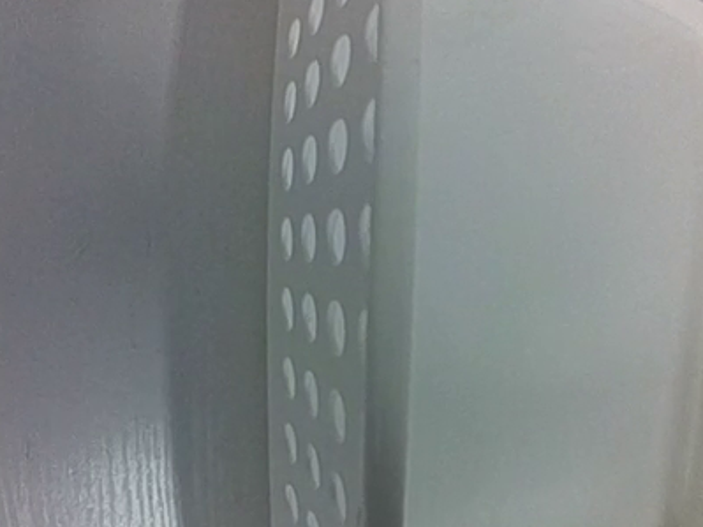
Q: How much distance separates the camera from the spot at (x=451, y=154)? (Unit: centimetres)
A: approx. 16.9 cm
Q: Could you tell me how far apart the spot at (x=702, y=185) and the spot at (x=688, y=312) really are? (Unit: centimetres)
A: approx. 5.2 cm
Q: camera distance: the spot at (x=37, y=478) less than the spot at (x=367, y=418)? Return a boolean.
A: false
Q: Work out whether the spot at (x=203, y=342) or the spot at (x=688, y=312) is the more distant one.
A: the spot at (x=688, y=312)
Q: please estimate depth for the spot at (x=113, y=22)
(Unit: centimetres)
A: approx. 14.0 cm
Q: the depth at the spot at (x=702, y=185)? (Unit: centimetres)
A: approx. 21.3 cm
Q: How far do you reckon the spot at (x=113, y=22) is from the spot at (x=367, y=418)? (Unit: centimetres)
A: approx. 12.0 cm
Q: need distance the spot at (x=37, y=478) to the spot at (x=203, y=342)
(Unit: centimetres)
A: approx. 5.9 cm
